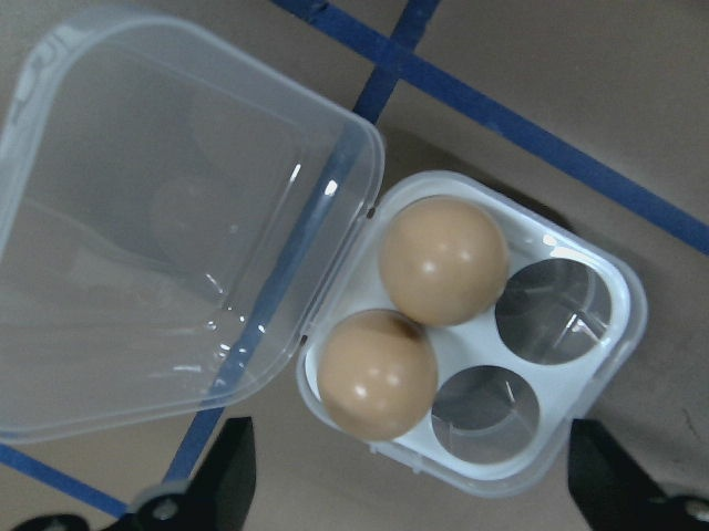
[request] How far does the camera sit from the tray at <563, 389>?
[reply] 18.9 cm.
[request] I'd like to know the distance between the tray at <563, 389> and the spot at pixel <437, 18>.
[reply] 14.4 cm.
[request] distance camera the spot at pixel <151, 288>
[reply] 19.9 cm.
